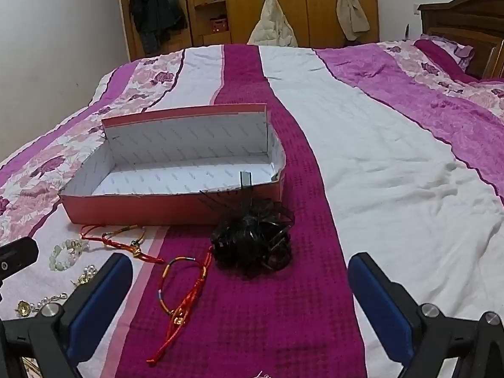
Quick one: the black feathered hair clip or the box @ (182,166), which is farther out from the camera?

box

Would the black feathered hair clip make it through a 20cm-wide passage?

Yes

